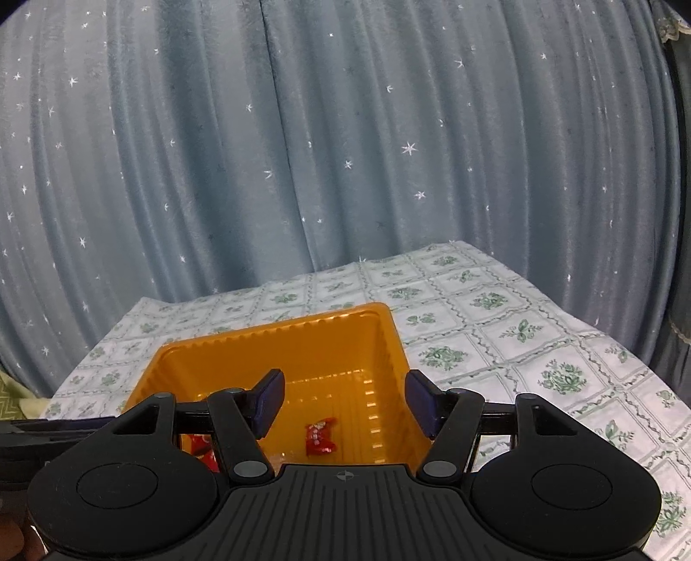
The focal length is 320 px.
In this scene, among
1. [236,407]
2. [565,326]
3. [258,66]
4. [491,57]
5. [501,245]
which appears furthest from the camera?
[501,245]

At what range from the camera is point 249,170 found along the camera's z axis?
587mm

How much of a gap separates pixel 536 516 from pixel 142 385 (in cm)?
35.4

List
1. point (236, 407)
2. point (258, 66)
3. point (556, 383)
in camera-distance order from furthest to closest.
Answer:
point (258, 66)
point (556, 383)
point (236, 407)

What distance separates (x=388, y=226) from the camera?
2.352 ft

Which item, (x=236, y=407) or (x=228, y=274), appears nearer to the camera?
(x=236, y=407)

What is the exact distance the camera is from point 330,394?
1.064 ft

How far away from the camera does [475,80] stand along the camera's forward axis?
23.59 inches

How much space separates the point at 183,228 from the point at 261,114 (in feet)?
1.035

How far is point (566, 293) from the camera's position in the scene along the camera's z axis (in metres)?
0.734

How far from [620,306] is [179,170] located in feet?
4.724

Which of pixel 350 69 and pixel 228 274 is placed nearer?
pixel 350 69

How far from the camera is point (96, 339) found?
0.725m

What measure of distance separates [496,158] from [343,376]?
66.2 cm

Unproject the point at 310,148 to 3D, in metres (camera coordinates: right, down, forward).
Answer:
(-0.068, -0.300, 0.596)

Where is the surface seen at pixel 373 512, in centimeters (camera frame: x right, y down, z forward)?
(0.5, 3.6, 4.6)

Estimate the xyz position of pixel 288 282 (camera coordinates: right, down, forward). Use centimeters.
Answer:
(-11.6, -3.3, 65.6)

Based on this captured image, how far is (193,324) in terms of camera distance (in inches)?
22.05

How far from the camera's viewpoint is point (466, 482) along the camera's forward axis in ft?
0.177

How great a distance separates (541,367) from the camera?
0.925 ft

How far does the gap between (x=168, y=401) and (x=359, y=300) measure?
43.6cm

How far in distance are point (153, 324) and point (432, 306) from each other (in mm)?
550

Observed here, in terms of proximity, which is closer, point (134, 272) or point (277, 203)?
point (277, 203)
